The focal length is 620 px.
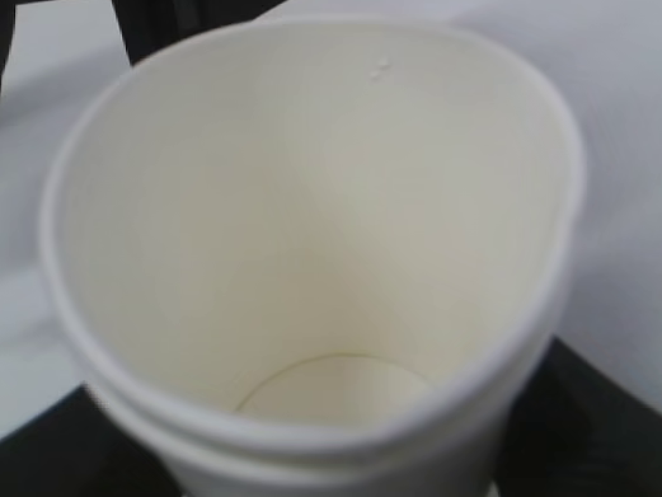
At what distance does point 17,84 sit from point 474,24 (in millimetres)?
282

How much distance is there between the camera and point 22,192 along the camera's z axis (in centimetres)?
30.5

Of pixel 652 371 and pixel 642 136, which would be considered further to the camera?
pixel 642 136

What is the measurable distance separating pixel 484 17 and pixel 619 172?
150 mm

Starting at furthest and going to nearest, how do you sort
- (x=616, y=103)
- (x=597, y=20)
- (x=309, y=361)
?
1. (x=597, y=20)
2. (x=616, y=103)
3. (x=309, y=361)

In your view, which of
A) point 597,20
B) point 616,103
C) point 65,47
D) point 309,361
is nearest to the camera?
point 309,361

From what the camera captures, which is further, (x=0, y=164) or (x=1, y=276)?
(x=0, y=164)

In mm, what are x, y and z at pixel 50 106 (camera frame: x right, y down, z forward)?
(-163, -83, 364)

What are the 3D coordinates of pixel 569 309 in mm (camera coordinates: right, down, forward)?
(74, 19, 193)

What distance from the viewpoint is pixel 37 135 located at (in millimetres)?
342

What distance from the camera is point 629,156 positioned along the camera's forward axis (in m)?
0.237

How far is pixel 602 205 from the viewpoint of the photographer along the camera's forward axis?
0.728ft

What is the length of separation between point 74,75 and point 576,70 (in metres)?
0.293

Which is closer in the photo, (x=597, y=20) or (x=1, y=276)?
(x=1, y=276)

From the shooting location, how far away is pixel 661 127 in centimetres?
24.4

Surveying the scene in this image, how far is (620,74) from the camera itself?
0.276 metres

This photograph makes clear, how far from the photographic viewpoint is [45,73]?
398 millimetres

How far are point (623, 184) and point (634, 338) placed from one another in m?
0.069

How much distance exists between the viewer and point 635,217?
0.214 m

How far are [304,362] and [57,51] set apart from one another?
13.74 inches

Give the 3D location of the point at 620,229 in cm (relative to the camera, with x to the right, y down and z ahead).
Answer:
(9.9, -0.7, 21.2)

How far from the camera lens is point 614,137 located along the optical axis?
24.6 centimetres
